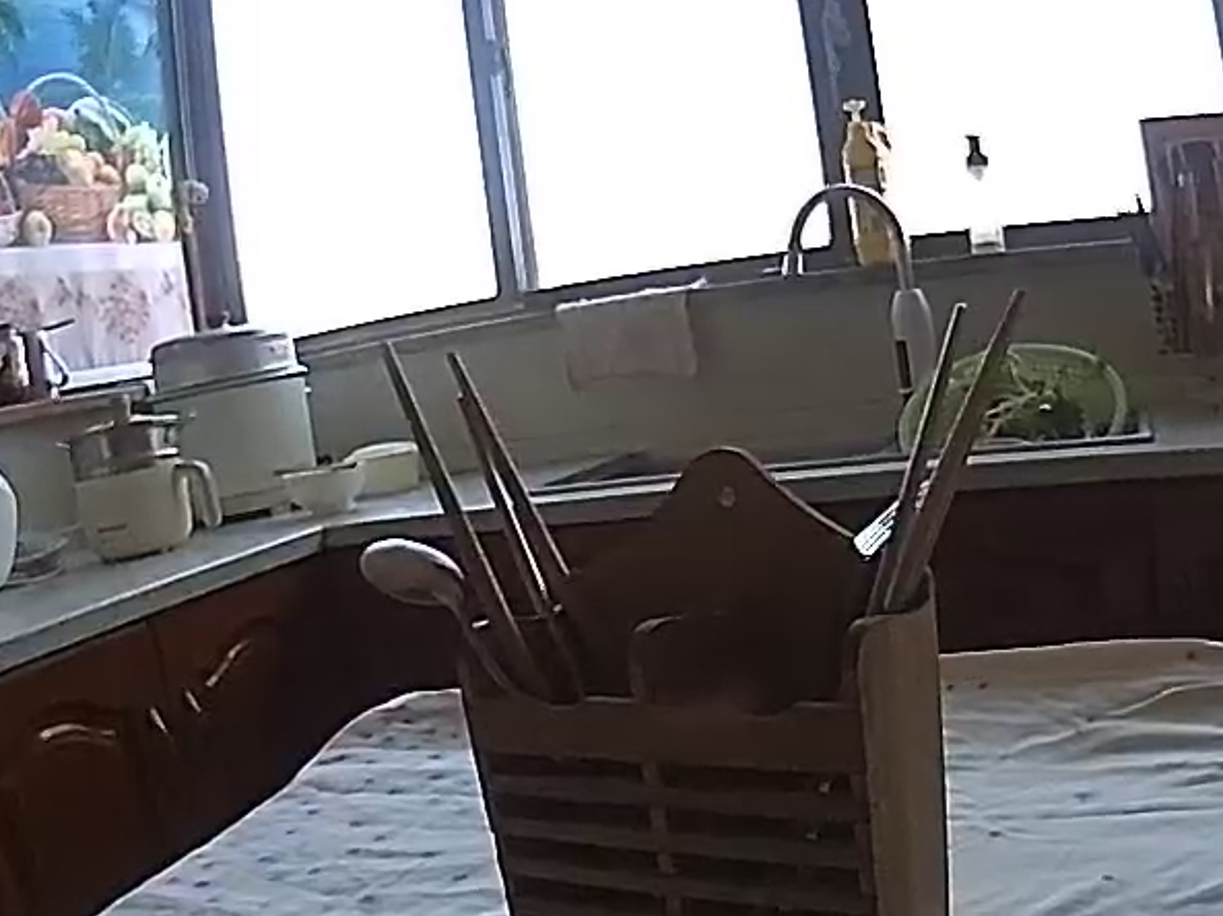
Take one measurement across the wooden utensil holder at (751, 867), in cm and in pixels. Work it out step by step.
Actual size: about 15.6 cm
Edges: (507, 898), (945, 815)
Apparent size = sqrt((945 - 507)^2 + (898 - 815)^2) = 446 px
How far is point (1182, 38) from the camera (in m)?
1.811
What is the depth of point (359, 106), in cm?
230.4
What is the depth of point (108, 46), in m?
2.112
